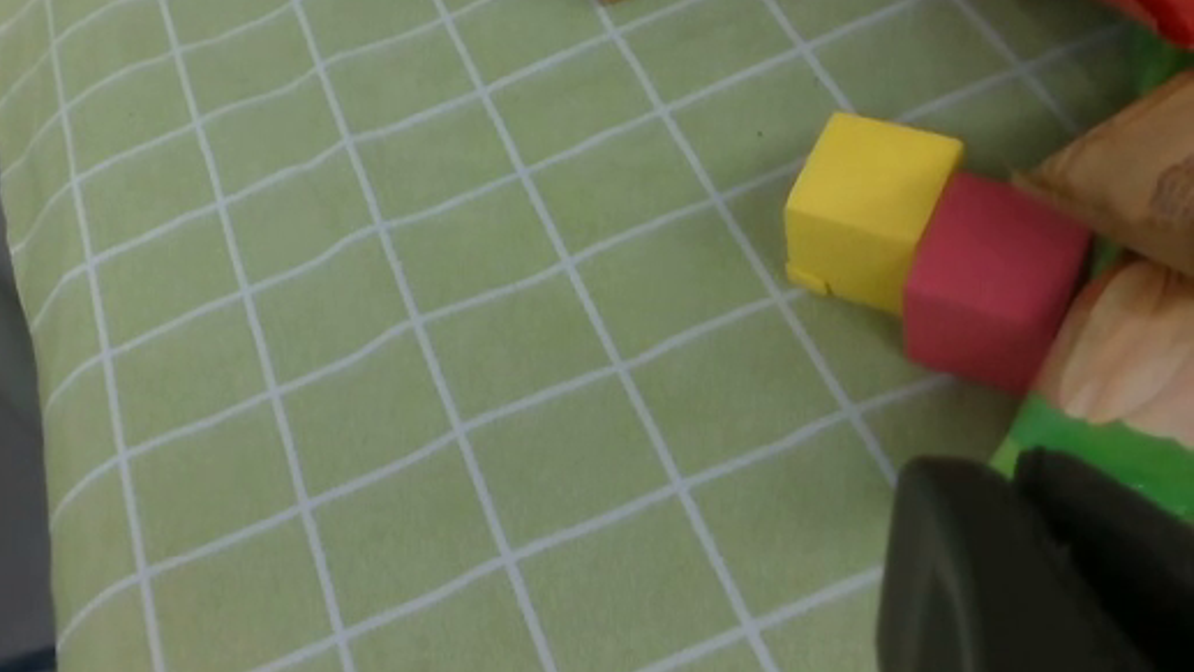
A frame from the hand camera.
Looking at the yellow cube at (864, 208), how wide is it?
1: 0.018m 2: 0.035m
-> 2
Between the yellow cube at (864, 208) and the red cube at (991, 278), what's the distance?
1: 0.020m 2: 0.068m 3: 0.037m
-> 3
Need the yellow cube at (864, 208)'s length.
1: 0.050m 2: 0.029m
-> 1
